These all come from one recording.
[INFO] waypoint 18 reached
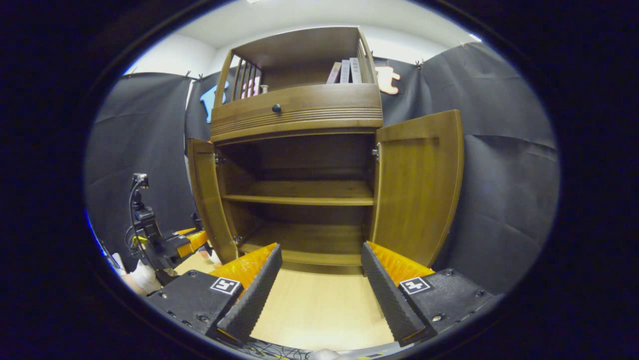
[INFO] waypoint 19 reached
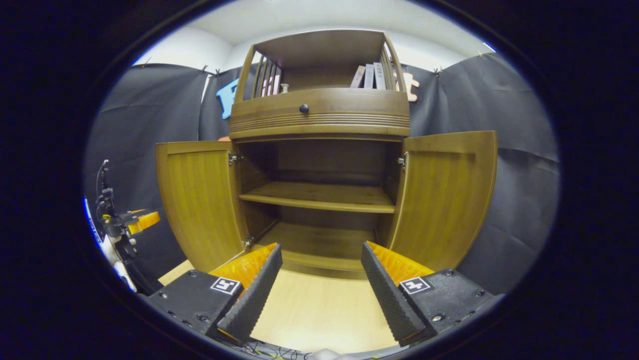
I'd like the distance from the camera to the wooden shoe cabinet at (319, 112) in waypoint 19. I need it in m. 0.388 meters
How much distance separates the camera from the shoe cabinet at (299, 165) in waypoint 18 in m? 0.820 meters
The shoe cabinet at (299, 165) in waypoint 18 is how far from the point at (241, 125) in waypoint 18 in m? 0.434 meters
